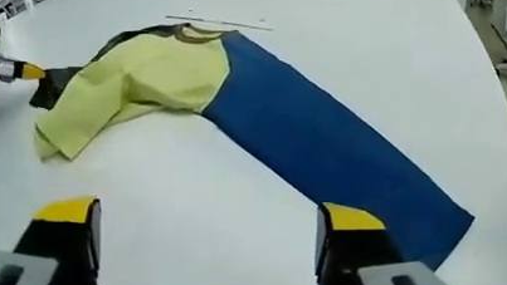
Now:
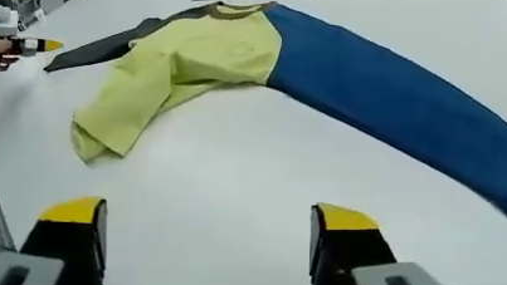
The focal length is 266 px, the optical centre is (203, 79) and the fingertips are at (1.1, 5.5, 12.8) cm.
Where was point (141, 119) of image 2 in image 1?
[91, 129]
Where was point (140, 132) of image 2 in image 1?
[89, 141]
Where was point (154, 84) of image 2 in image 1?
[107, 99]
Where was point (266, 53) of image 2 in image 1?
[209, 84]
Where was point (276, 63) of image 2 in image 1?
[215, 95]
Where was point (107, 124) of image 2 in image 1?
[62, 130]
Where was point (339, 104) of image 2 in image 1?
[262, 145]
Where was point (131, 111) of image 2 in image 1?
[84, 120]
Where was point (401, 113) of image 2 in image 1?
[320, 162]
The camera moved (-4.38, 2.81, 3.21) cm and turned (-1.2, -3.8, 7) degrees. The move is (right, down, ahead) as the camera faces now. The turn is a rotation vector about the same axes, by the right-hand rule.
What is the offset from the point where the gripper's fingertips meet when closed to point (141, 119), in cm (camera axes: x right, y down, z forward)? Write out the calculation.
In image 1: (91, 129)
Lens distortion: too large to triangulate
Depth ~ 29.0 cm
Right of the camera ~ -7.0 cm
Down from the camera ~ 4.5 cm
From the fingertips = (right, down, depth) - fingertips = (-7.0, 4.5, 29.0) - (1.1, 5.5, 12.8) = (-8.1, -1.0, 16.2) cm
Would the fingertips close on that exact spot? no
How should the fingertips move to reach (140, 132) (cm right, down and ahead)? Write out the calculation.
In image 1: (89, 141)
Lens distortion: too large to triangulate
Depth ~ 28.7 cm
Right of the camera ~ -7.0 cm
Down from the camera ~ 5.9 cm
From the fingertips = (right, down, depth) - fingertips = (-7.0, 5.9, 28.7) - (1.1, 5.5, 12.8) = (-8.1, 0.4, 15.9) cm
Would the fingertips close on that exact spot? no
